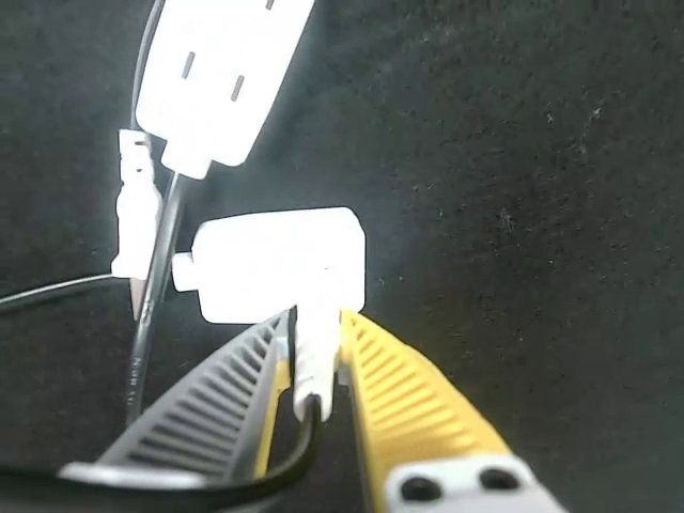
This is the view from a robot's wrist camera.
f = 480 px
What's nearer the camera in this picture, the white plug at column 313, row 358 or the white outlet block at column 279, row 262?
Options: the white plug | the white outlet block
the white plug

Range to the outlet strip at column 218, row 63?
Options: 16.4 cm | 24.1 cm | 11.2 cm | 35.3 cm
11.2 cm

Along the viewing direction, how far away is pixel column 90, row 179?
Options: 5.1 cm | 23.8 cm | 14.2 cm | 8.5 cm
14.2 cm

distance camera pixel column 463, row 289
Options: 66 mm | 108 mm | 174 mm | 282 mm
174 mm

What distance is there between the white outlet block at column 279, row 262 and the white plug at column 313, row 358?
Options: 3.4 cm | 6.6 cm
3.4 cm

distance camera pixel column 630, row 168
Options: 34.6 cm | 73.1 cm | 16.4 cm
16.4 cm

